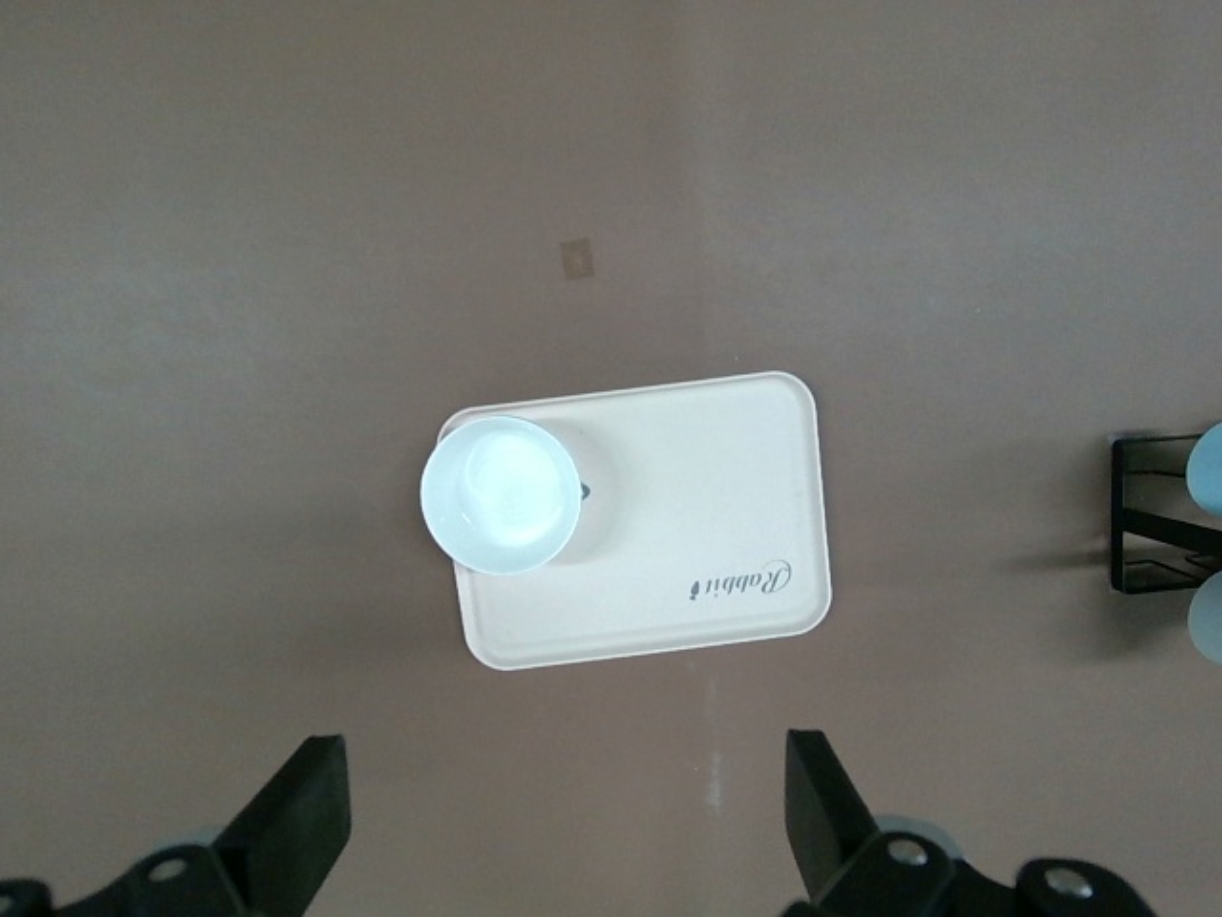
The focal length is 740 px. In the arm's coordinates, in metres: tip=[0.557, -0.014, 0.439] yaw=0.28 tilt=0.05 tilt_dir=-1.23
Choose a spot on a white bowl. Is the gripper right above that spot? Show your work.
White bowl: pixel (499, 486)
Where the gripper would land: (602, 466)
Offset right in the image: about -0.082 m
Offset up in the image: about -0.011 m
Image right, in the arm's axes = (cos(yaw), sin(yaw)) = (cos(0.28), sin(0.28)) = (0.961, 0.276)
Image up, in the arm's axes = (-sin(yaw), cos(yaw)) = (-0.276, 0.961)
Move = offset right * image right + offset up * image up = -0.082 * (0.961, 0.276) + (-0.011) * (-0.276, 0.961) = (-0.076, -0.033) m
Goal = tip + move = (0.557, -0.014) + (-0.076, -0.033) = (0.481, -0.047) m
Length of the move = sqrt((-0.076)^2 + (-0.033)^2) = 0.083 m
Lined up (within 0.02 m)? 0.083 >= 0.02, so no
